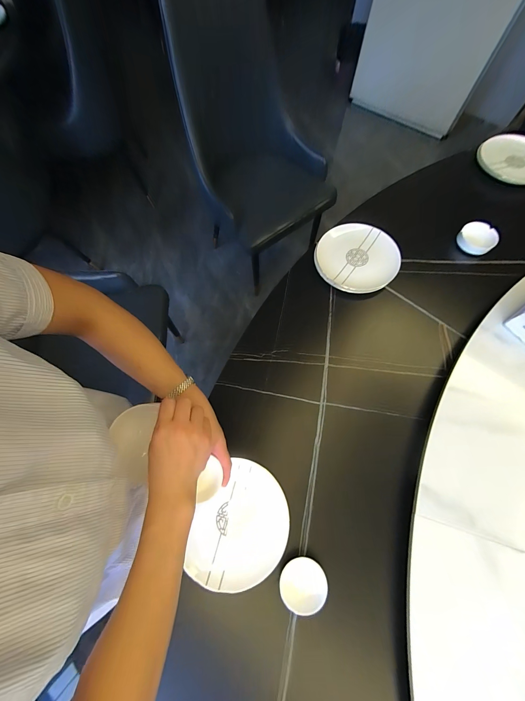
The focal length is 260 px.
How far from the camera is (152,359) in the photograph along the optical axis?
0.361 m

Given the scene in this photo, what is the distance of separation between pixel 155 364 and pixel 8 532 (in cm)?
22.8

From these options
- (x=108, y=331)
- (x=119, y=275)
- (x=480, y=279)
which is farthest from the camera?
(x=119, y=275)

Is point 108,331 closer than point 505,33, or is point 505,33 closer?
point 108,331

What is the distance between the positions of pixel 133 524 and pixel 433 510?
48.2cm

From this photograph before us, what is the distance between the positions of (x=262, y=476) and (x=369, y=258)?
0.568 metres

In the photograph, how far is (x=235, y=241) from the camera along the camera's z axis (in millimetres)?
1416

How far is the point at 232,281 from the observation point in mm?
1493

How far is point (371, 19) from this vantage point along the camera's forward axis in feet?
5.734

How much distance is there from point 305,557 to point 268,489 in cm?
11.9

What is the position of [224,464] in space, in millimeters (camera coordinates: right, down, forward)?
(-65, 191, 417)

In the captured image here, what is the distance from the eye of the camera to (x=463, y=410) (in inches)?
19.48

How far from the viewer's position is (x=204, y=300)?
5.284 feet

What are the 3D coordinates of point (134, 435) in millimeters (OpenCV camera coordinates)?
(-187, 123, 361)

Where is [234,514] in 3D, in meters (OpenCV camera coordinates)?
(-0.052, 0.297, 0.448)

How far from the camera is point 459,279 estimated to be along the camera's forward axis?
0.654m

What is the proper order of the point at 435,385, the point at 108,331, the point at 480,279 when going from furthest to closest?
the point at 480,279 → the point at 435,385 → the point at 108,331

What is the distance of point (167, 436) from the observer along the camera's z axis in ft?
0.968

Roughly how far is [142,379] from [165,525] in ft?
0.647

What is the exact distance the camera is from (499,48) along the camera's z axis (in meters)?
1.620

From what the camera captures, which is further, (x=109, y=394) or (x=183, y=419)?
(x=109, y=394)

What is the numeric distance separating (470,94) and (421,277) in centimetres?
205.9

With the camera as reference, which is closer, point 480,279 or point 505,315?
point 505,315
